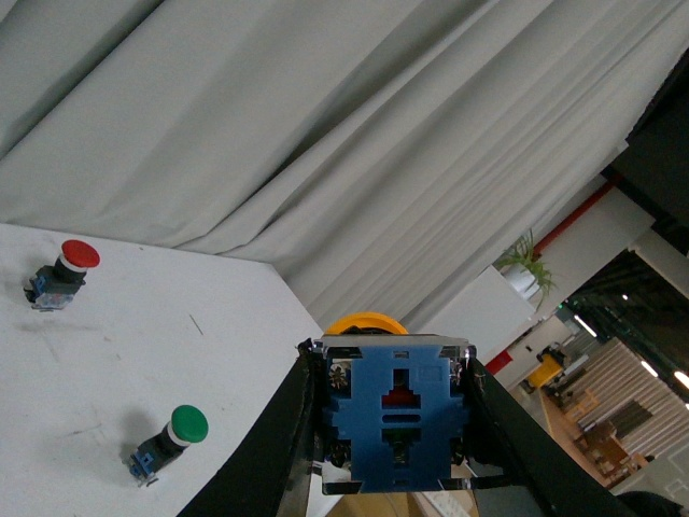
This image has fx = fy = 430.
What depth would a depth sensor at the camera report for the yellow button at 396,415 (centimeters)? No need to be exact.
9 cm
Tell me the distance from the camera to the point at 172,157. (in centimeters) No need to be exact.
55 cm
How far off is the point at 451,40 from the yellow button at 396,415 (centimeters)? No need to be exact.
70 cm
